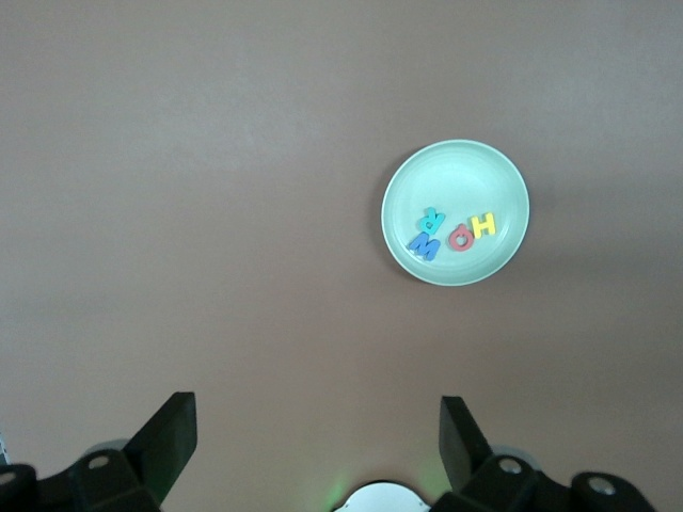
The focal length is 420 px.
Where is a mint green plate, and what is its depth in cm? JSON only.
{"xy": [459, 180], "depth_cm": 57.0}
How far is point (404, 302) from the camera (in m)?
0.621
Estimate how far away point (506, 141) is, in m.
0.559
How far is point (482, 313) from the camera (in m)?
0.619
